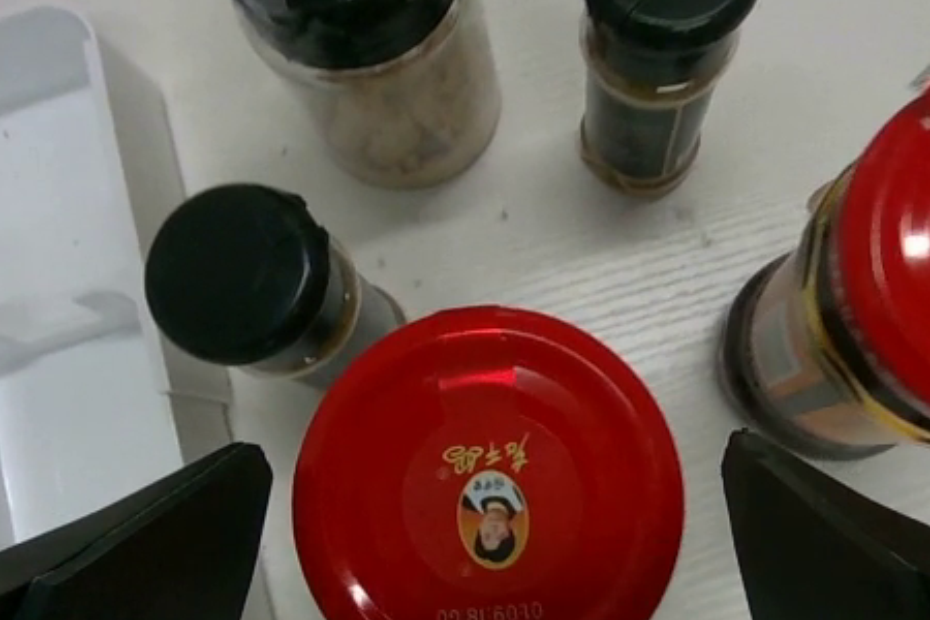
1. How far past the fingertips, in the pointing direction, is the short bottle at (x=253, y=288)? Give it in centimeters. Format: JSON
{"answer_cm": 4.0}
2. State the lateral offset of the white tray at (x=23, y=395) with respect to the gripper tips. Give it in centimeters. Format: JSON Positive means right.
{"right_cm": -16.5}
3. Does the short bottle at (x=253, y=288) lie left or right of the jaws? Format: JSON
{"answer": "left"}
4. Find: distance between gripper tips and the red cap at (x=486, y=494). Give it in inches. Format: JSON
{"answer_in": 0.6}
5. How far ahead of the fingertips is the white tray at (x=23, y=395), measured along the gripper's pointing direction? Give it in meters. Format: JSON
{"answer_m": 0.087}
